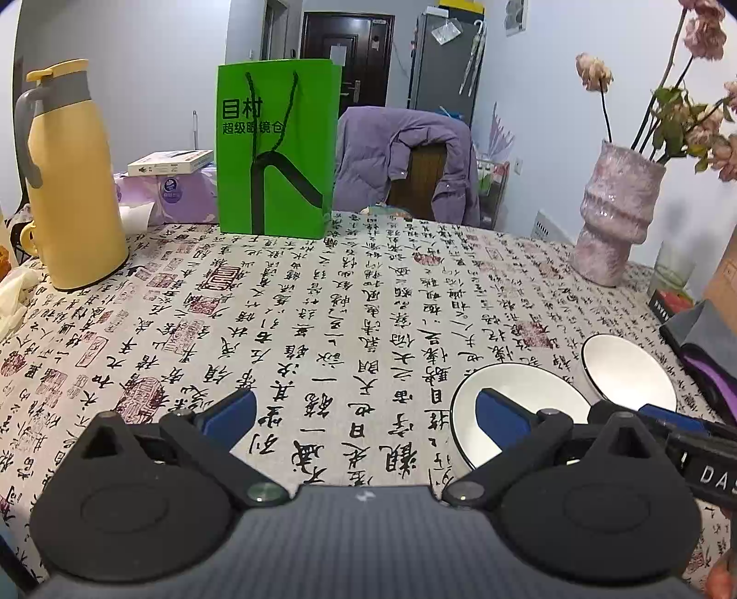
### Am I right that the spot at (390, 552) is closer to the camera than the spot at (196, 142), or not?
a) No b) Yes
b

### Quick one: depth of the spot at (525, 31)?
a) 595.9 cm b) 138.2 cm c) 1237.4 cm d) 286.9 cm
b

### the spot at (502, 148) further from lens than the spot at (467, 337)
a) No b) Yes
b

